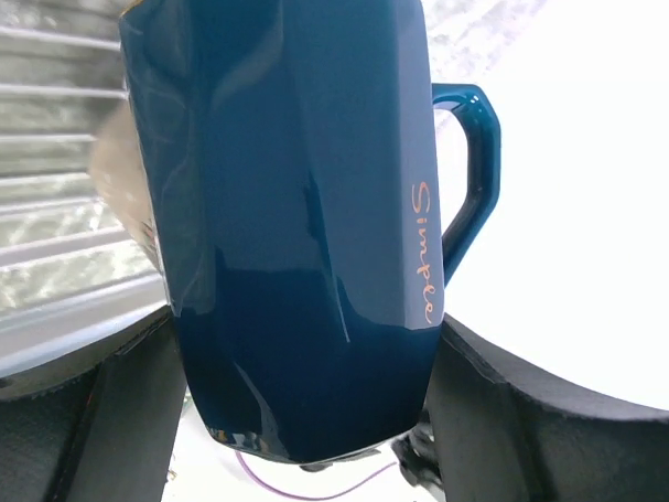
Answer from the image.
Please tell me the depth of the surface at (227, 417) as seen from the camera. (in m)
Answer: 0.111 meters from the camera.
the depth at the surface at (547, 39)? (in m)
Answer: Roughly 0.649 meters.
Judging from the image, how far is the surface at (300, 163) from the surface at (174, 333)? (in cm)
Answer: It comes to 6.1 centimeters.
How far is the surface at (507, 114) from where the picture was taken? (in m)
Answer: It's roughly 0.704 meters from the lens.
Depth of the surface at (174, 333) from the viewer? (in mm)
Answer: Approximately 117 millimeters.
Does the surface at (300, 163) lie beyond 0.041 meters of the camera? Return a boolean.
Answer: true
